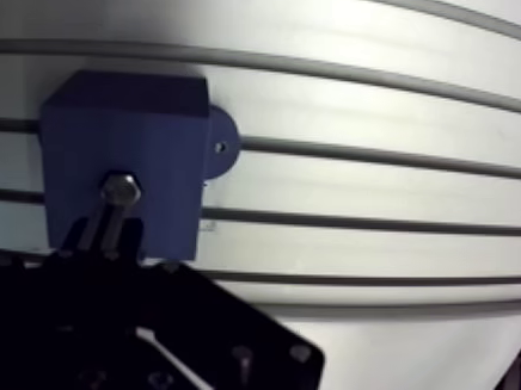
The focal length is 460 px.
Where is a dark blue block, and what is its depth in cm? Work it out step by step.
Pixel: (124, 124)
Endpoints: (43, 159), (203, 169)
Size in the image = sqrt((203 - 43)^2 + (169 - 159)^2) = 160 px
Real size: about 7.2 cm
Distance = focal length * real size / size in the image = 460 * 7.2 / 160 = 20.7 cm
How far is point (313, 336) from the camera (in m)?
0.332
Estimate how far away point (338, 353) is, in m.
0.340
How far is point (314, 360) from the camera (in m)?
0.095
